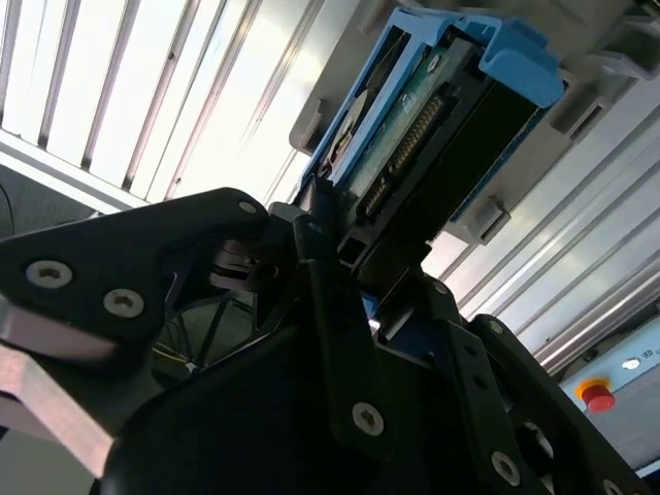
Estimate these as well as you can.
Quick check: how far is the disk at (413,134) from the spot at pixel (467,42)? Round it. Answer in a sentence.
I get 0.03 m.
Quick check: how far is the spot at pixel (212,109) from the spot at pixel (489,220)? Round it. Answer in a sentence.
I get 0.26 m.
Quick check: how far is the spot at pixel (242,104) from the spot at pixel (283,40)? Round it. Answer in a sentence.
I get 0.06 m.
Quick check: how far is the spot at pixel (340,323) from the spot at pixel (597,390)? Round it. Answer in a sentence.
I get 0.48 m.
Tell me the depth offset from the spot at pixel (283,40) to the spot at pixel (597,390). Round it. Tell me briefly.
Just about 0.12 m.
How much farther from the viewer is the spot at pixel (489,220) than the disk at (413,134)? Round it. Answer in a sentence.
The gap is 0.25 m.
